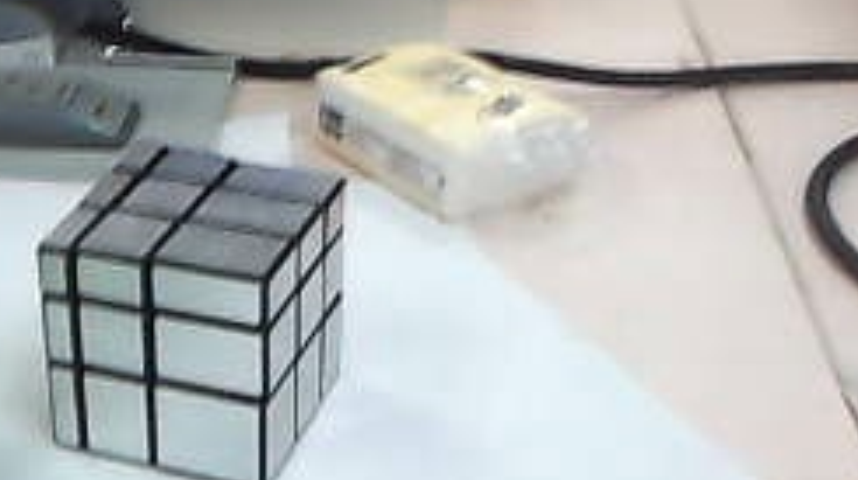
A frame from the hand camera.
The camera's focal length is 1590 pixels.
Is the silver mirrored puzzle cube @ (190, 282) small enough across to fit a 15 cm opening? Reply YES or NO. YES.
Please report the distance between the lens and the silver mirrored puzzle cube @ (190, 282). About 35.5 cm.
